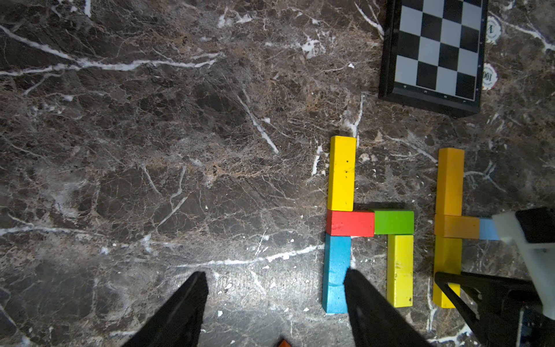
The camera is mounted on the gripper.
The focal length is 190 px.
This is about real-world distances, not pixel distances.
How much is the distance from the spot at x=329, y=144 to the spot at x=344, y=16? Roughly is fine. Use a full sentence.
The Euclidean distance from the spot at x=329, y=144 to the spot at x=344, y=16 measures 7 inches.
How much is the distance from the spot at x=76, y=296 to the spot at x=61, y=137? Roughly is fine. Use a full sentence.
The Euclidean distance from the spot at x=76, y=296 to the spot at x=61, y=137 measures 6 inches.
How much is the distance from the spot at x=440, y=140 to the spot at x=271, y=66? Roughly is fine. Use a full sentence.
The Euclidean distance from the spot at x=440, y=140 to the spot at x=271, y=66 measures 11 inches.
